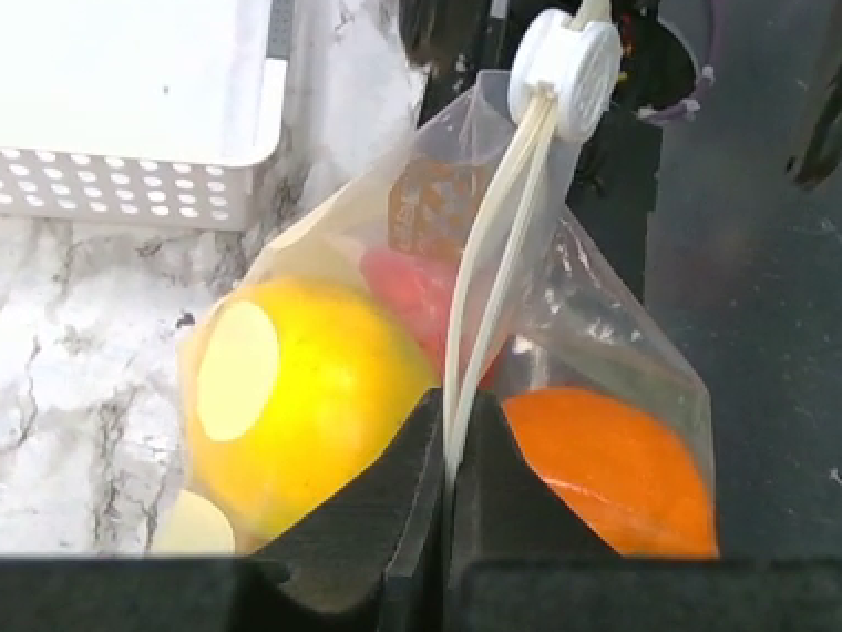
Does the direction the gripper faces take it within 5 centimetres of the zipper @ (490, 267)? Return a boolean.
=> true
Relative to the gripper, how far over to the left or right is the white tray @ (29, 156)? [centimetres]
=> left: 20.7 centimetres
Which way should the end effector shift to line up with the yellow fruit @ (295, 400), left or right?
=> left
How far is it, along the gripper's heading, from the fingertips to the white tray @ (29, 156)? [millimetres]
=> 219 millimetres
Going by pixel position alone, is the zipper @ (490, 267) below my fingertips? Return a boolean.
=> false
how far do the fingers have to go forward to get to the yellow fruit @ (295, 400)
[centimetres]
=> 1.0 centimetres
